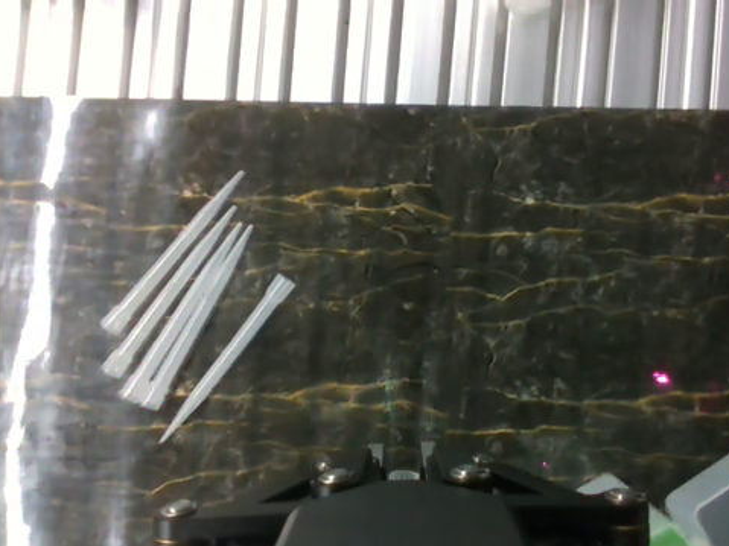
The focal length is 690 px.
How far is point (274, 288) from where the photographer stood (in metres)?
0.515

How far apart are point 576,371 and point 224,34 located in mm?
364

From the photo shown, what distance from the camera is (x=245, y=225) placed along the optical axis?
0.518 meters

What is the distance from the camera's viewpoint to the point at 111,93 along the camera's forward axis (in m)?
0.527

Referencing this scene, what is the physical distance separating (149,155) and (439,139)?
8.47 inches

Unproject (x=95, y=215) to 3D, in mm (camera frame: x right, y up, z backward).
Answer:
(-198, 43, -525)

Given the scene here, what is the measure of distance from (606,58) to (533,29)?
5.9cm

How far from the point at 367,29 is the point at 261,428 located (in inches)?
12.12

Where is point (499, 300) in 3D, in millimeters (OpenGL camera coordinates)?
(101, -20, -507)

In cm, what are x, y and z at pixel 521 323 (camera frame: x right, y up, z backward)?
(11.7, -3.8, -50.6)

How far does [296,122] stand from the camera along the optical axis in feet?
1.697

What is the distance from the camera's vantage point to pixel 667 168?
0.500m

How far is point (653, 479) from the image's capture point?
0.500 metres

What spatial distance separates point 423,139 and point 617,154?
14.5 cm

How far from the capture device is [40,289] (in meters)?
0.526

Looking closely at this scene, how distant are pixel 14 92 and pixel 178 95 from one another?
0.397 ft

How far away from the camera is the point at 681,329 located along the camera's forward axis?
1.635ft

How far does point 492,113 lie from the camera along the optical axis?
1.670 feet
